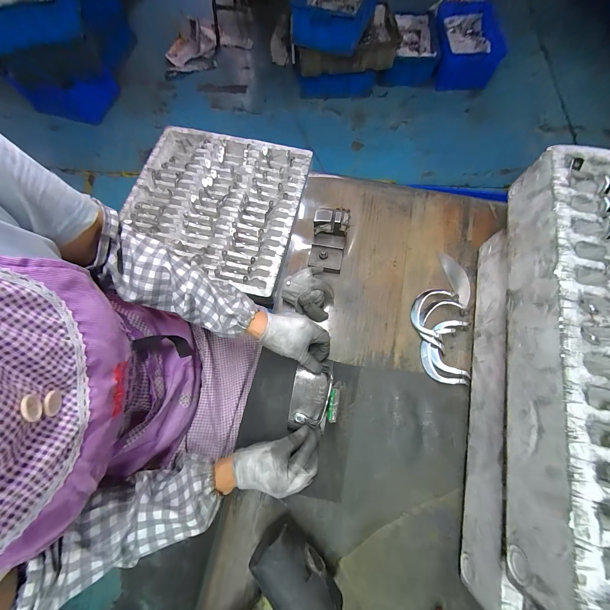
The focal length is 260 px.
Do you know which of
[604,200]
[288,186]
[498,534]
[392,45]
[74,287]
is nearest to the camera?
[74,287]

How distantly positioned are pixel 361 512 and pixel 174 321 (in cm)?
44.7

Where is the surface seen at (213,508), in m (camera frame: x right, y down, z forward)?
(-0.119, 0.264, 0.333)

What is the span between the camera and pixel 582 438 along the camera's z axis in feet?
0.797

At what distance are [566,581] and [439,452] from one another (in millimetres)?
191

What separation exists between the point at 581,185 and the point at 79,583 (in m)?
0.764

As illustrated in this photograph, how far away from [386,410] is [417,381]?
0.073 metres

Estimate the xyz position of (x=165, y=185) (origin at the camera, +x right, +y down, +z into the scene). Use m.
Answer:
(-0.480, -0.413, 0.883)

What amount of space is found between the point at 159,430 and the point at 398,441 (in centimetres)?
38.3

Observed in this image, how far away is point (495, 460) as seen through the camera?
0.334 meters

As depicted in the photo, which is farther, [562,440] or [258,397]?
[258,397]

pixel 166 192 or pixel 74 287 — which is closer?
pixel 74 287

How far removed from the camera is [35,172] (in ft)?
0.738

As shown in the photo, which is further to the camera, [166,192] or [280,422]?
[166,192]

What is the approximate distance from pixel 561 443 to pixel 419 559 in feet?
0.890

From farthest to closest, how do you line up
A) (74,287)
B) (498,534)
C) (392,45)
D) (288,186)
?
(392,45) > (288,186) > (498,534) > (74,287)

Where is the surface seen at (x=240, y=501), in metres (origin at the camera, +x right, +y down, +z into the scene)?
(-0.100, 0.305, 0.396)

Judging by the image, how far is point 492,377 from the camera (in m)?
0.381

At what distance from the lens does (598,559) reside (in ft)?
0.708

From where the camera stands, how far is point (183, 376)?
0.422 meters

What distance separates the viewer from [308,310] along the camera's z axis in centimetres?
44.9

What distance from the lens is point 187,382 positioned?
1.468 ft

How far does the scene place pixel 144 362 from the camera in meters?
0.382
